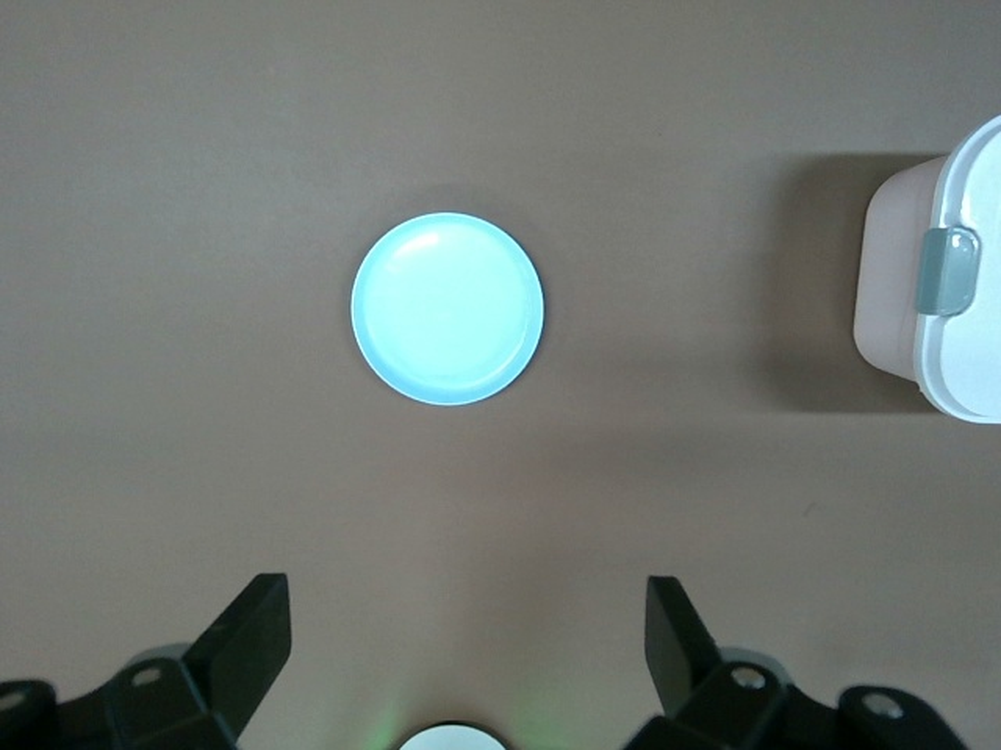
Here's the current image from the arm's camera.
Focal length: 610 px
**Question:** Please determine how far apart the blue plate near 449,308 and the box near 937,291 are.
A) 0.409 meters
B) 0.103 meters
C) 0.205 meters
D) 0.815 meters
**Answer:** A) 0.409 meters

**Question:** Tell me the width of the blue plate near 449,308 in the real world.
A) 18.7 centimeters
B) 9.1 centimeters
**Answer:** A) 18.7 centimeters

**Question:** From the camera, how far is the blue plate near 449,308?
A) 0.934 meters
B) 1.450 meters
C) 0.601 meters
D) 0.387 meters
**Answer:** C) 0.601 meters

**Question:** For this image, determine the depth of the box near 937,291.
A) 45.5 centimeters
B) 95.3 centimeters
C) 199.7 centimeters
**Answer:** A) 45.5 centimeters

